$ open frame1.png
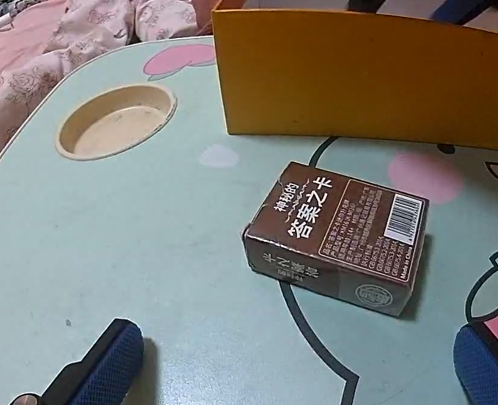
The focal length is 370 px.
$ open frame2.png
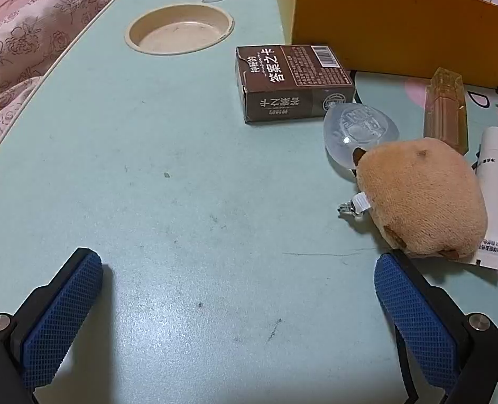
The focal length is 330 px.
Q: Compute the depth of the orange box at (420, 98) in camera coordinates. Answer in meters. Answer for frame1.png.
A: Looks like 0.153 m.
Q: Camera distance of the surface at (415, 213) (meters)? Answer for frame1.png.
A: The surface at (415, 213) sits about 0.117 m away.
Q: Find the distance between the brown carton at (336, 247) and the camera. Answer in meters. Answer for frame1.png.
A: Estimated at 0.111 m.
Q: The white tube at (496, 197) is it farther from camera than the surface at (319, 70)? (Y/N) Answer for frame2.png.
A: N
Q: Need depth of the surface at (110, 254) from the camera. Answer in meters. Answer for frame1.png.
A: Roughly 0.144 m from the viewpoint.
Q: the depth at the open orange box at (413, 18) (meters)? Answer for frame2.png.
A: 0.144 m or so.
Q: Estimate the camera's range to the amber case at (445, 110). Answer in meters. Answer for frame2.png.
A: The amber case at (445, 110) sits about 0.145 m away.
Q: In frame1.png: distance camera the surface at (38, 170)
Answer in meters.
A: It's 0.191 m away.
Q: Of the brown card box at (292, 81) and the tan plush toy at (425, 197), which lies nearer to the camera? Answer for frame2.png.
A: The tan plush toy is closest.
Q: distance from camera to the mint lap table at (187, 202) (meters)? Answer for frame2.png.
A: Roughly 0.133 m from the viewpoint.
